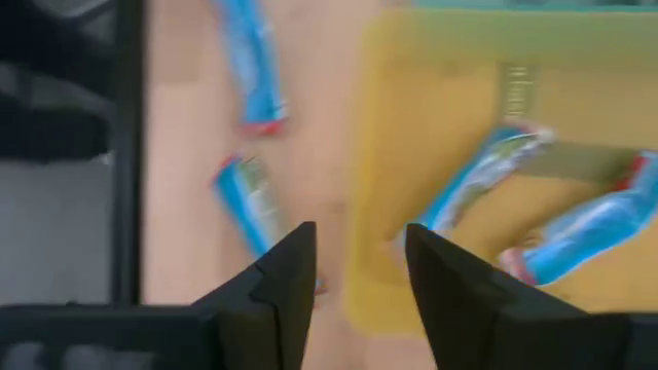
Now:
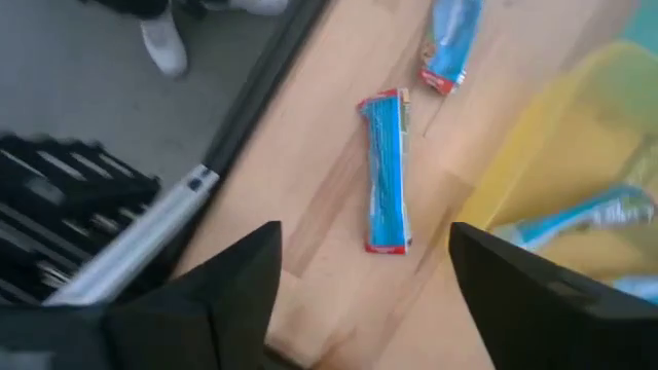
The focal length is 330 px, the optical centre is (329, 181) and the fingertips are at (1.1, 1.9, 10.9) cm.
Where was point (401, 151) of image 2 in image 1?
[257, 213]
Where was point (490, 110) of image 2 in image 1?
[332, 121]
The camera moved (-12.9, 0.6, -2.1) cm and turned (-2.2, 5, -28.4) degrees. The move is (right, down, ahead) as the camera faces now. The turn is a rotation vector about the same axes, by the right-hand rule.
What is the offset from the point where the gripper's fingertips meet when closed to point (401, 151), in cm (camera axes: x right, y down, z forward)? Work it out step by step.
Match in image 1: (257, 213)
Lens distortion: small
Corrected for the turn = (257, 213) rotated by (2.2, -5, 28.4) degrees = (224, 155)
Disparity in x = 224 - 401 = -177 px
Pixels from centre = 224 - 329 = -105 px
Depth = (focal length * move right - pixels from centre * move ahead) / disparity = (330 * (-12.9) - (-105) * (-2.1)) / (-177) = (-4257 - 220.5) / (-177) = -4477.5 / (-177) = 25.3 cm
Right of the camera = (x - centre x) * depth / focal length = (401 - 329) * 25.3 / 330 = 5.5 cm
Down from the camera = (y - centre y) * depth / focal length = (151 - 181) * 25.3 / 330 = -2.3 cm
From the fingertips = (right, down, depth) - fingertips = (5.5, -2.3, 25.3) - (1.1, 1.9, 10.9) = (4.4, -4.2, 14.4) cm
Between the fingers? no
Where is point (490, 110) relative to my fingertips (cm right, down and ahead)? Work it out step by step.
Match in image 1: (332, 121)
Lens distortion: small
Corrected for the turn = (332, 121) rotated by (2.2, -5, 28.4) degrees = (336, 110)
Disparity in x = 336 - 490 = -154 px
Pixels from centre = 336 - 329 = 7 px
Depth = (focal length * move right - pixels from centre * move ahead) / disparity = (330 * (-12.9) - 7 * (-2.1)) / (-154) = (-4257 - (-14.7)) / (-154) = -4242.3 / (-154) = 27.5 cm
Right of the camera = (x - centre x) * depth / focal length = (490 - 329) * 27.5 / 330 = 13.4 cm
Down from the camera = (y - centre y) * depth / focal length = (110 - 181) * 27.5 / 330 = -5.9 cm
From the fingertips = (right, down, depth) - fingertips = (13.4, -5.9, 27.5) - (1.1, 1.9, 10.9) = (12.3, -7.8, 16.6) cm
Between the fingers? no
